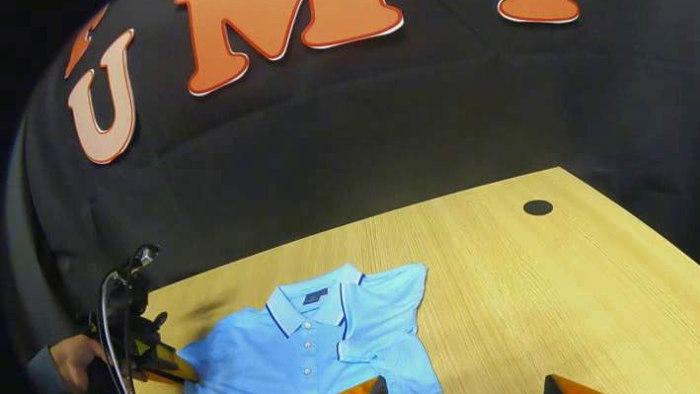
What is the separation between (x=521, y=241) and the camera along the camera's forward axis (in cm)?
39.3

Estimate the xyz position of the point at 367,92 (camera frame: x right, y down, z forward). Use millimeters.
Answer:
(16, -187, 477)

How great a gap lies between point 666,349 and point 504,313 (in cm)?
18.8

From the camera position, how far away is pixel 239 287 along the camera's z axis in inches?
21.84

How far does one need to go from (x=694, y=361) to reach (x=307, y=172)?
623 millimetres

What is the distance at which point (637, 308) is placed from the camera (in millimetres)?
205

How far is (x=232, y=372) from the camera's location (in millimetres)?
356

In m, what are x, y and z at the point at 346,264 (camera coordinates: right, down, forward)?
(-0.008, 0.114, 0.473)

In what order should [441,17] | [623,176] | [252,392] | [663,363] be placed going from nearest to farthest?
[663,363] < [252,392] < [441,17] < [623,176]

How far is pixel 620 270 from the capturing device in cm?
26.4

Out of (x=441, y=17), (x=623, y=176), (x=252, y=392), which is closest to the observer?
(x=252, y=392)

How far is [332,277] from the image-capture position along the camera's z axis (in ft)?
1.523

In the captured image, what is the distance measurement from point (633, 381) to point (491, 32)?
1.808ft

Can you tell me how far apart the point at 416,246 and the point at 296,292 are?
206mm

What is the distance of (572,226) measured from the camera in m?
0.378

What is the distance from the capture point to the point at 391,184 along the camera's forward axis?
0.579 metres

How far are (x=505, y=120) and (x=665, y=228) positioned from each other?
47.6cm

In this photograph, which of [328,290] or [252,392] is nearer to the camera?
[252,392]

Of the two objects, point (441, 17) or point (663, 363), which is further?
point (441, 17)

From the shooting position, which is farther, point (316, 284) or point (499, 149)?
point (499, 149)

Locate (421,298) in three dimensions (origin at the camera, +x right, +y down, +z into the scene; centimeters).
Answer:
(8.2, 13.9, 35.6)

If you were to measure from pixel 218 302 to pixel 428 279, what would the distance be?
402 millimetres

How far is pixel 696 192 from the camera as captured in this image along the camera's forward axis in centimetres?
35.5
